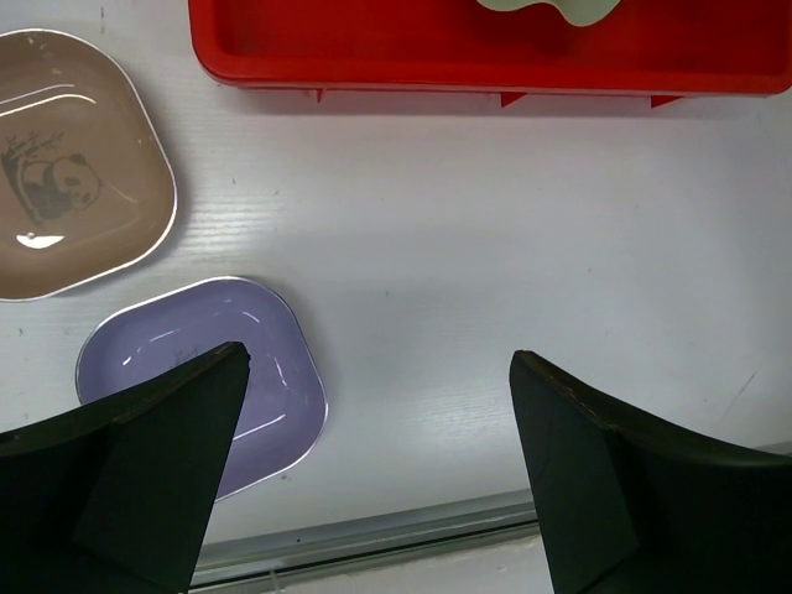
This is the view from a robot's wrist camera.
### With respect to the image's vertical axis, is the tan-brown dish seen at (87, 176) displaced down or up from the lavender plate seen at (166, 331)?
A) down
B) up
B

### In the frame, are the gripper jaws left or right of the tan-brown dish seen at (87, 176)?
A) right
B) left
A

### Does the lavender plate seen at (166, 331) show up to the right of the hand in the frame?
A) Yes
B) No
B

